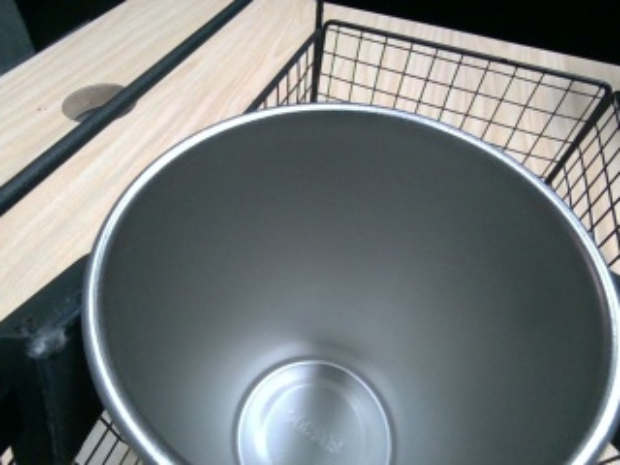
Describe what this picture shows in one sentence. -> A round, empty metal container with a shiny rim is seen from above, with black wire mesh and a light wood-grain surface behind it.
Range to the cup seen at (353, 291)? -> Looks like 7.7 centimeters.
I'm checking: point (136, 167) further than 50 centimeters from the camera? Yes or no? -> no
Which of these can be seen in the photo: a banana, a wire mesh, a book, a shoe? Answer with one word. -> Mesh
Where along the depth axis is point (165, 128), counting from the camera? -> I'd estimate 27.8 centimeters.
